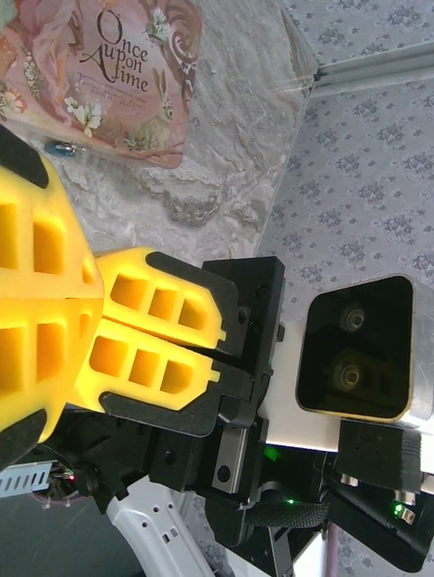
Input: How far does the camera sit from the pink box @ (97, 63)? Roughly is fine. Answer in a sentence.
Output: The pink box @ (97, 63) is at a depth of 335 mm.
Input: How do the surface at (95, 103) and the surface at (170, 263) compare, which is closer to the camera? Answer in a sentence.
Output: Of the surface at (95, 103) and the surface at (170, 263), the camera is closer to the surface at (170, 263).
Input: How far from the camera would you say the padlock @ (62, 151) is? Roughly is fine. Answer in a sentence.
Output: The depth of the padlock @ (62, 151) is 372 mm.
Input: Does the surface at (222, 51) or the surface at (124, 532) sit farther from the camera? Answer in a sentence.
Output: When the surface at (222, 51) and the surface at (124, 532) are compared by camera distance, the farther is the surface at (222, 51).
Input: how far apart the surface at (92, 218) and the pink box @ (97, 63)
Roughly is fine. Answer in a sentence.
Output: The Euclidean distance from the surface at (92, 218) to the pink box @ (97, 63) measures 178 mm.
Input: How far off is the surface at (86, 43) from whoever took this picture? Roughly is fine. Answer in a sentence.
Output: From the viewpoint of this photo, the surface at (86, 43) is 324 mm away.
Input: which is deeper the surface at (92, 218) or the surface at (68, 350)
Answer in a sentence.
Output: Of the pair the surface at (92, 218) and the surface at (68, 350), the one farther out is the surface at (92, 218).
